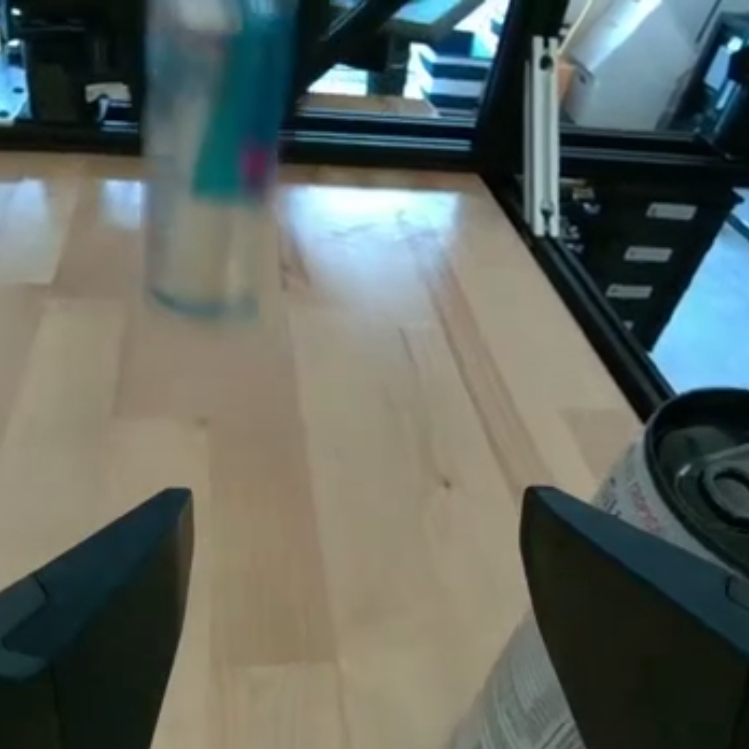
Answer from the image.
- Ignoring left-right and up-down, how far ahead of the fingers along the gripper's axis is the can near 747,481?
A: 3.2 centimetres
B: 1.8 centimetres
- B: 1.8 centimetres
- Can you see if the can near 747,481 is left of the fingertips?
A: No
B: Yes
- A: No
